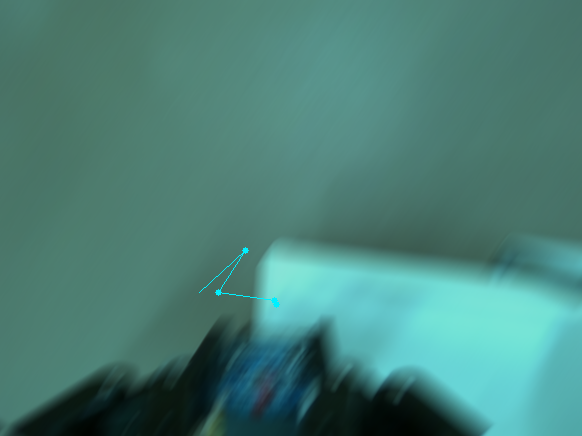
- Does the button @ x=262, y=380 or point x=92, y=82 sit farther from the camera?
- I'd go with point x=92, y=82.
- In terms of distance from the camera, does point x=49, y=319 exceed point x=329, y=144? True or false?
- True.
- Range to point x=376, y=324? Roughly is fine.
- Somewhere near 11 in.
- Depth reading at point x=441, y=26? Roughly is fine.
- Estimated at 12 in.
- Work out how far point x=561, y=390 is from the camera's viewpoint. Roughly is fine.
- Maybe 12 in.
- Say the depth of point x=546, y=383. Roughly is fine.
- I'd estimate 12 in.
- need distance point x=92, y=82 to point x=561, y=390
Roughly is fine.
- It comes to 20 in.
